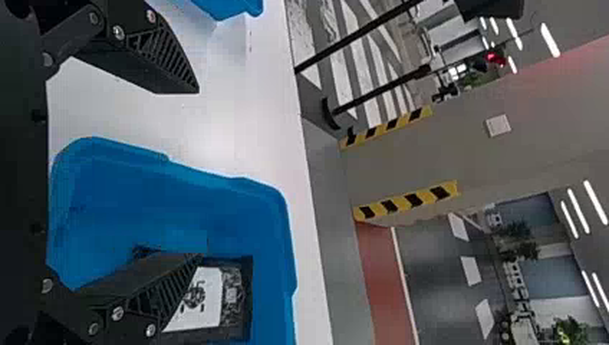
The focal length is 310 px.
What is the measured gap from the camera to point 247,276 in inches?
13.92

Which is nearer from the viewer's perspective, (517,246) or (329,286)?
(329,286)

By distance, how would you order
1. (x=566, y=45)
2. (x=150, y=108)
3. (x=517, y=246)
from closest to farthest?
(x=150, y=108), (x=566, y=45), (x=517, y=246)

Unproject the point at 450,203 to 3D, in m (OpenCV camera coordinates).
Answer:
(1.075, 0.247, 2.374)

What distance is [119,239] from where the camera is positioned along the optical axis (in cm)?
29.1

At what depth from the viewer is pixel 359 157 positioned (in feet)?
8.456

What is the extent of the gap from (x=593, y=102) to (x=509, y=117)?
1.350ft

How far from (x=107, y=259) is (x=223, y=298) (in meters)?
0.113

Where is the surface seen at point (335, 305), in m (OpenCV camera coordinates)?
(0.159, 0.826, 1.911)

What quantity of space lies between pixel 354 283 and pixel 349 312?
0.216 metres

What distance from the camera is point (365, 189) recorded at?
97.45 inches

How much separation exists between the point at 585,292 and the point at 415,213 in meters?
11.215

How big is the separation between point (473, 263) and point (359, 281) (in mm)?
5871

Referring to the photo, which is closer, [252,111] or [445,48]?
[252,111]

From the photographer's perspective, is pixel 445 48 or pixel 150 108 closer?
pixel 150 108

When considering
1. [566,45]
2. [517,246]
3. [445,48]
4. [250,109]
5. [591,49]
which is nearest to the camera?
[250,109]

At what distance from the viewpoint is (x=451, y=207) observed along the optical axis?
253.5 centimetres

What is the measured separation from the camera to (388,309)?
104.58 inches

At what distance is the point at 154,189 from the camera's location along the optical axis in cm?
28.5

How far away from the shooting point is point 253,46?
1.919 feet

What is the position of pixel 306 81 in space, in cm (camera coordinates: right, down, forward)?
(-2.3, -75.1, 260.6)

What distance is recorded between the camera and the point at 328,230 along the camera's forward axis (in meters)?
2.115

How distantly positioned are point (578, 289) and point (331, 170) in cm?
1189.6
